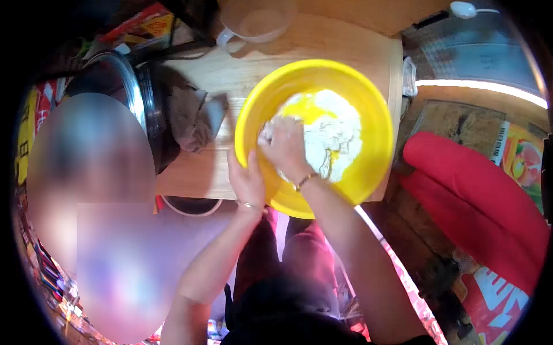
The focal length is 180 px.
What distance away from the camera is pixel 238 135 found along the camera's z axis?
0.290 m

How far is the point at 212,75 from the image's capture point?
0.330m

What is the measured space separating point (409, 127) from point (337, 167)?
0.420m

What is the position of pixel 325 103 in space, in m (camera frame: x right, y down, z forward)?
(0.089, -0.175, 0.375)

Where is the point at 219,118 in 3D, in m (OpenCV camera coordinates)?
(-0.154, -0.141, 0.372)

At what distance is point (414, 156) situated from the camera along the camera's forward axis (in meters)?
0.372

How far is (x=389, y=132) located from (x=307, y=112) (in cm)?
18.6

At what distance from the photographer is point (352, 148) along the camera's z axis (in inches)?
16.17

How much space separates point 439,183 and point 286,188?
0.354m

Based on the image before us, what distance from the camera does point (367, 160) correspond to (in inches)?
14.34

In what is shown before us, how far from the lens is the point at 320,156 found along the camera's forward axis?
383 mm

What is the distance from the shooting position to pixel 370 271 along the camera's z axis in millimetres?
224

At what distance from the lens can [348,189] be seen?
38.9cm

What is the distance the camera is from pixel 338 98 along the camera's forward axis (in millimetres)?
374

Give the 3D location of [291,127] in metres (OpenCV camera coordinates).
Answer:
(0.010, -0.107, 0.352)
